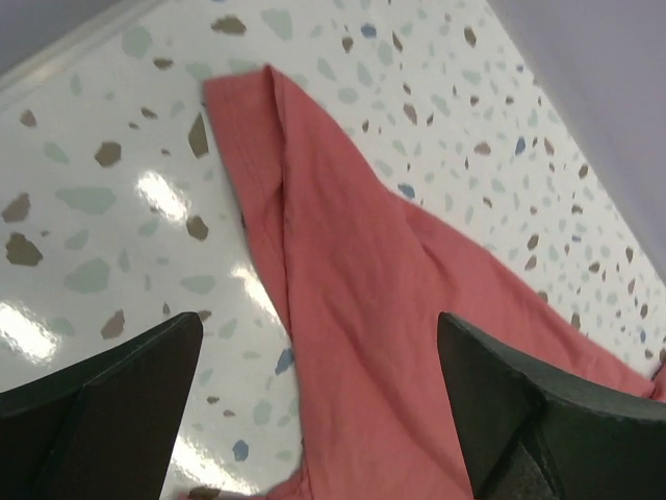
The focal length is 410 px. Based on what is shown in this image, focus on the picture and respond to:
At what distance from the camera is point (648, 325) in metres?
0.516

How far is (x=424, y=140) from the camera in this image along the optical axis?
379 millimetres

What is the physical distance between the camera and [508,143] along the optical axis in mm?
423

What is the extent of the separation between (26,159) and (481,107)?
1.266 feet

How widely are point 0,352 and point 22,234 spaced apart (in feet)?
0.242

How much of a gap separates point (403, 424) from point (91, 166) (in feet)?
1.060

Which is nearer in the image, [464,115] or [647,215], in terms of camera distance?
[464,115]

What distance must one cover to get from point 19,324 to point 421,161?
33.2 cm

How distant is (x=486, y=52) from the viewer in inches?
16.26

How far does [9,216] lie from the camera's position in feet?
0.823

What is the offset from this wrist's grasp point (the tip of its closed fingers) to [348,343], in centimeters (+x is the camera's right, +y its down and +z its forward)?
(1.5, 5.1, 19.5)

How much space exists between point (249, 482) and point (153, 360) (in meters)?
0.248

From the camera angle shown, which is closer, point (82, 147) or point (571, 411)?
point (571, 411)

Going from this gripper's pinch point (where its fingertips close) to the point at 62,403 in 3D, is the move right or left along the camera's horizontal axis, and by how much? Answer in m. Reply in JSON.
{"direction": "left", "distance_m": 0.042}

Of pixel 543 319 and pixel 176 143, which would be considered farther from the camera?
pixel 543 319

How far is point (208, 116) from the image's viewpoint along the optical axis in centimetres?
30.1

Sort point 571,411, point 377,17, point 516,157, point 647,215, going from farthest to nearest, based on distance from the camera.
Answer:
point 647,215
point 516,157
point 377,17
point 571,411

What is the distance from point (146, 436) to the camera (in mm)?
104

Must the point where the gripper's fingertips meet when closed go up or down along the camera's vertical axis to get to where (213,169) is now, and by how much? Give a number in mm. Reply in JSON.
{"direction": "up", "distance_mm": 87}

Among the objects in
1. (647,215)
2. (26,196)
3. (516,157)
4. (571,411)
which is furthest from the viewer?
(647,215)

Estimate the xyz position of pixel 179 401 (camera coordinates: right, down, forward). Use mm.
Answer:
(-50, 47, 127)

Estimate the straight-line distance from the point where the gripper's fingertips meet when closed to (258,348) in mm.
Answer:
180

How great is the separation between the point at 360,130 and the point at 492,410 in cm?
29.5

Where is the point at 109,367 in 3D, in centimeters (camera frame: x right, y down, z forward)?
(-5.2, 2.6, 9.2)

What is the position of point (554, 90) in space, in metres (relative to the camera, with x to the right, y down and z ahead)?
(0.242, -0.184, 0.454)

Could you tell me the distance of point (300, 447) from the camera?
0.325 meters

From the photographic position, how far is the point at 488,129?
1.351 feet
